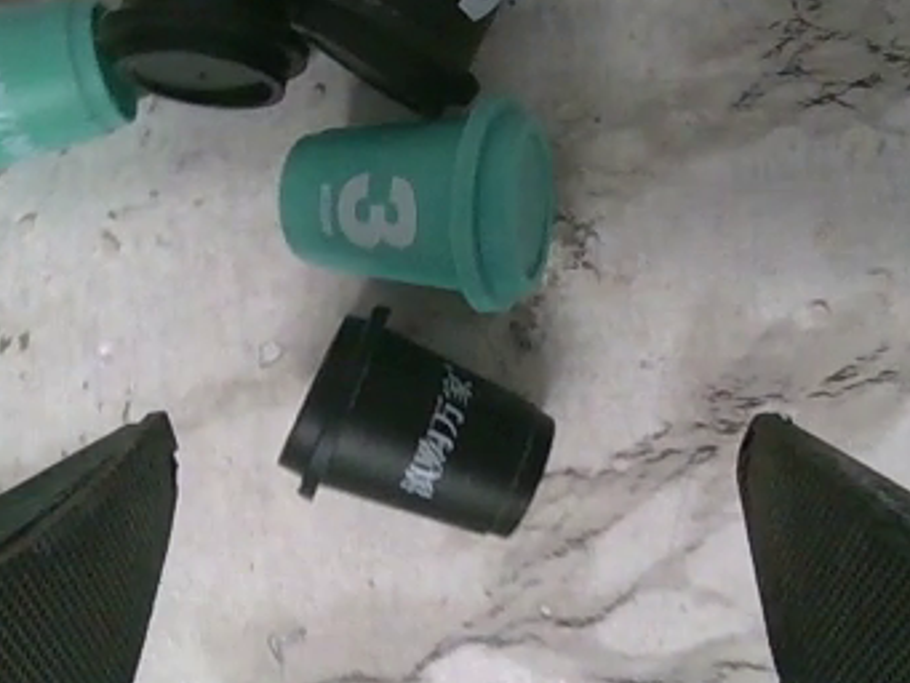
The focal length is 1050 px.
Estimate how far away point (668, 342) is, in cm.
19.6
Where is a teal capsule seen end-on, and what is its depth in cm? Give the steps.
Location: (428, 204)
Edges: (281, 204), (553, 204)
Size in the image = 553 - 281 = 272 px
Real size ≈ 4.7 cm
Depth = focal length * real size / size in the image = 1050 * 4.7 / 272 = 18.1 cm
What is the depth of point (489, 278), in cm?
17.4
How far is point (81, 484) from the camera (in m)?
0.116
